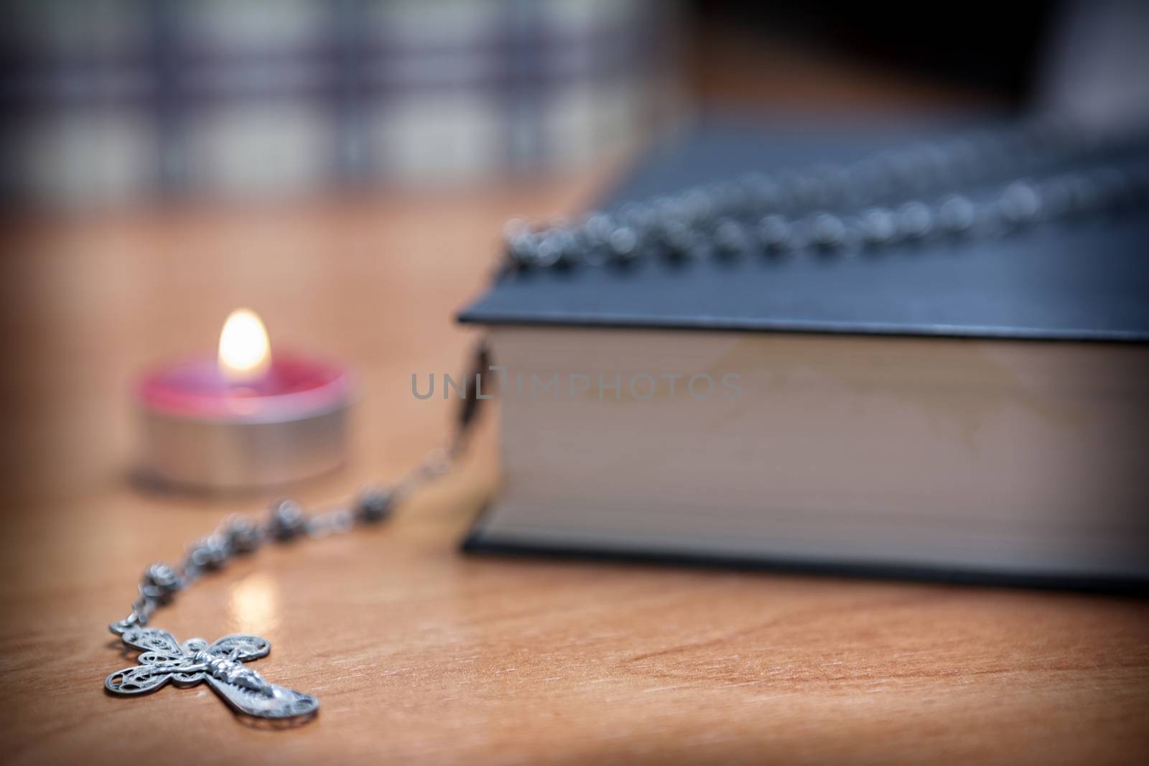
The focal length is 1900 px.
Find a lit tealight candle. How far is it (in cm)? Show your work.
Pixel: (243, 415)
Edges: (143, 426), (350, 398)
Size in pixels = √((350 - 143)² + (426 - 398)²) = 209 px
Real size ≈ 3.9 cm
Distance = focal length × real size / size in pixels = 1900 × 3.9 / 209 = 35.5 cm
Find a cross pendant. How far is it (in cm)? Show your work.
Pixel: (207, 670)
Edges: (124, 642), (317, 700)
Size in pixels = √((317 - 124)² + (700 - 642)²) = 202 px
Real size ≈ 3.0 cm
Distance = focal length × real size / size in pixels = 1900 × 3.0 / 202 = 28.2 cm
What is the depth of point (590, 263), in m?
0.353
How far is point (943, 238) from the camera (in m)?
0.380
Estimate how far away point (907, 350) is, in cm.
31.1
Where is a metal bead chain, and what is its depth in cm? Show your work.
Pixel: (298, 522)
Edges: (112, 625), (477, 415)
Size in pixels = √((477 - 112)² + (625 - 415)²) = 421 px
Real size ≈ 7.4 cm
Distance = focal length × real size / size in pixels = 1900 × 7.4 / 421 = 33.4 cm
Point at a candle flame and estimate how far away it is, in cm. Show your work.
Pixel: (244, 347)
Edges: (244, 309), (244, 383)
Size in pixels = 383 - 309 = 74 px
Real size ≈ 1.4 cm
Distance = focal length × real size / size in pixels = 1900 × 1.4 / 74 = 35.9 cm
